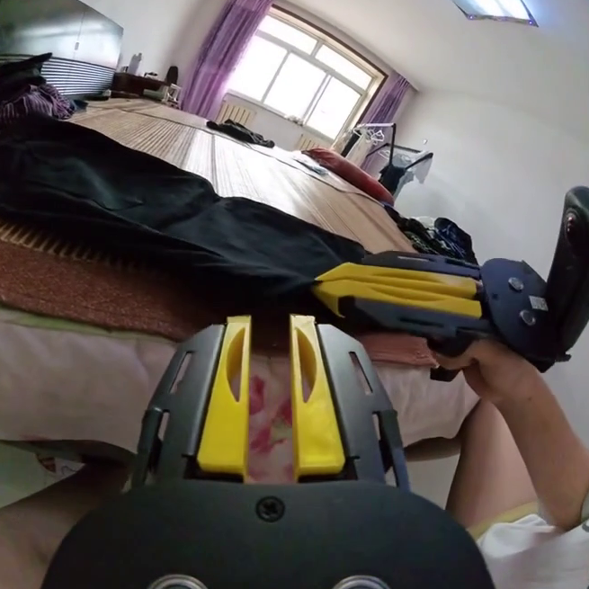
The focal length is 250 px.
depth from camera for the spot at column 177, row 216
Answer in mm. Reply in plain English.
The camera is 482 mm from the spot at column 177, row 216.

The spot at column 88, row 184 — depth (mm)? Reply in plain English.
Its depth is about 351 mm.

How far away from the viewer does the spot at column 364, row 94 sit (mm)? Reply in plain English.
I'd say 5656 mm.

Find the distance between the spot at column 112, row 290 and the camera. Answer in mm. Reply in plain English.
Somewhere near 271 mm.

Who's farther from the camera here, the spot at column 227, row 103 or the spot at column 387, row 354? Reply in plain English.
That's the spot at column 227, row 103.

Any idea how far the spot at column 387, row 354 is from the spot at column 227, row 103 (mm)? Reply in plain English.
I get 6875 mm.

